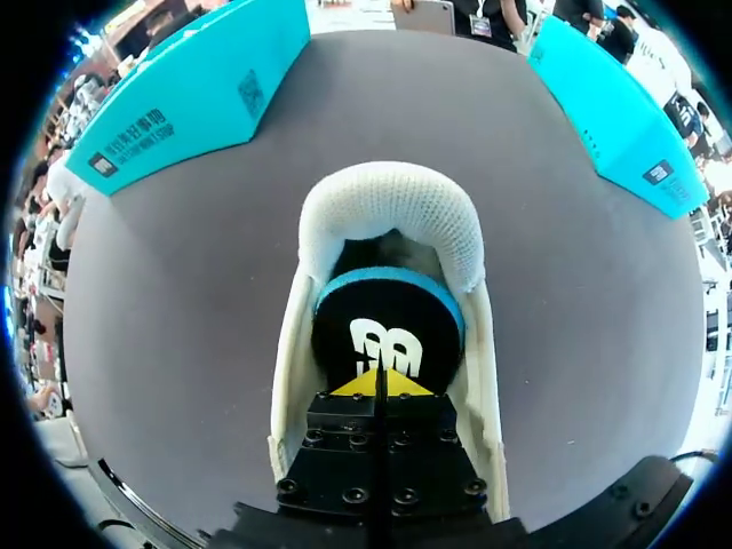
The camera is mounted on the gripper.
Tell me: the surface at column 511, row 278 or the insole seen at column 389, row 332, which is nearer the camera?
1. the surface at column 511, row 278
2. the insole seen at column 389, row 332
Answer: 2. the insole seen at column 389, row 332
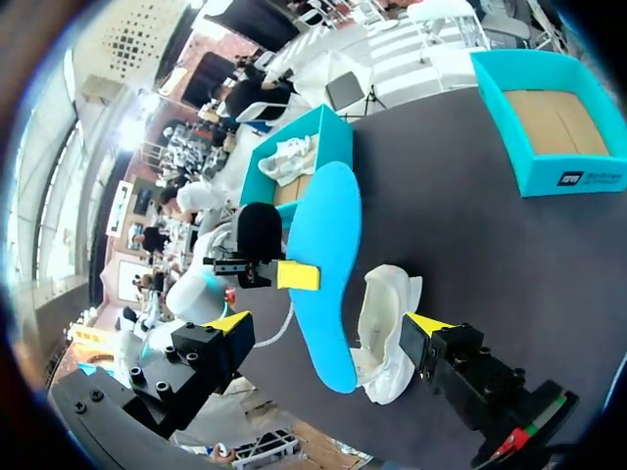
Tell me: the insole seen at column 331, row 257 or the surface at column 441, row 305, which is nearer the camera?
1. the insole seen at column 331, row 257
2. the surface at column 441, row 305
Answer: 1. the insole seen at column 331, row 257
